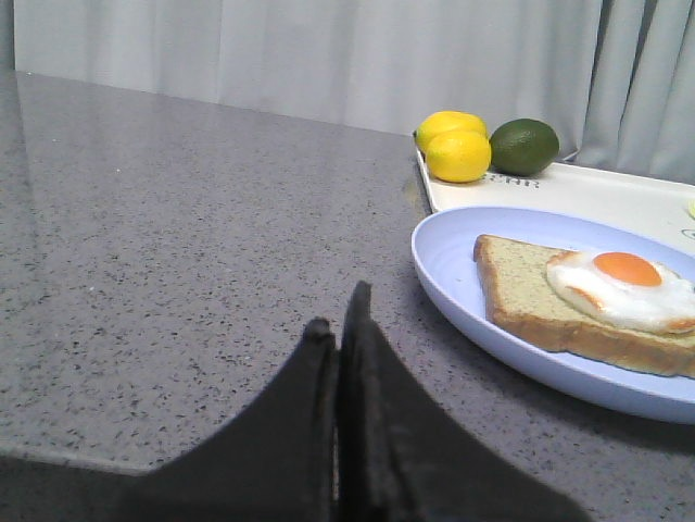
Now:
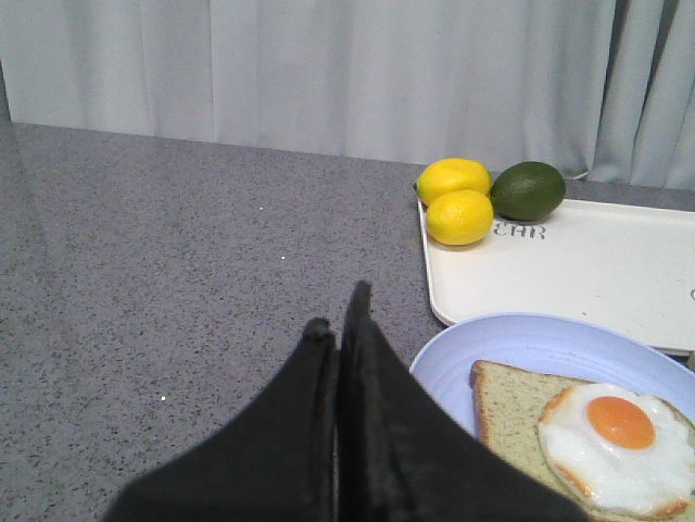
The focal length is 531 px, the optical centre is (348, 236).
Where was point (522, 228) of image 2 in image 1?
[517, 180]
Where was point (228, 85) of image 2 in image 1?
[235, 46]
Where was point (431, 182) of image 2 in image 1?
[431, 127]
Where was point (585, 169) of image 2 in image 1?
[575, 148]
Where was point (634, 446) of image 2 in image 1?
[643, 284]
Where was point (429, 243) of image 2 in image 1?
[429, 178]
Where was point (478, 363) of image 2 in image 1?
[482, 236]
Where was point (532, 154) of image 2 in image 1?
hidden
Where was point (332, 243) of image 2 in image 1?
[333, 171]
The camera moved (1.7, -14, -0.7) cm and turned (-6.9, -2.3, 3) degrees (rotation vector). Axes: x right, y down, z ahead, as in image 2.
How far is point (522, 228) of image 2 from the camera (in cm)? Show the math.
Same point in image 1: (517, 180)
Lens distortion: small
Corrected for the turn = (517, 180) rotated by (6.9, 2.3, -3) degrees = (540, 103)
Disparity in y = 103 - 228 = -125 px
Pixels from centre = 103 - 236 = -133 px
Depth = (focal length * move down - pixels from centre * move ahead) / disparity = (531 * (-14) - (-133) * (-0.7)) / (-125) = (-7434 - 93.1) / (-125) = -7527.1 / (-125) = 60.2 cm
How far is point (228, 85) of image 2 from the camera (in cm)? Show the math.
Same point in image 1: (235, 46)
Lens distortion: small
Corrected for the turn = (235, 46) rotated by (6.9, 2.3, -3) degrees = (240, -22)
Disparity in y = -22 - 85 = -107 px
Pixels from centre = -22 - 236 = -258 px
Depth = (focal length * move down - pixels from centre * move ahead) / disparity = (531 * (-14) - (-258) * (-0.7)) / (-107) = (-7434 - 180.6) / (-107) = -7614.6 / (-107) = 71.2 cm
